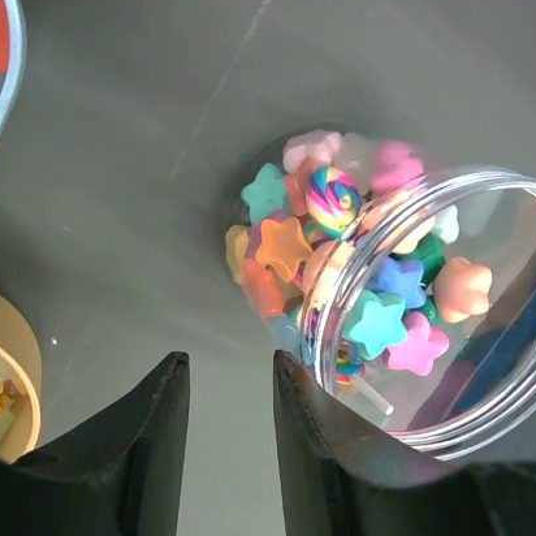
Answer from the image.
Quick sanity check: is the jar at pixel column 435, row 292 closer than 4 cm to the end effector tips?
no

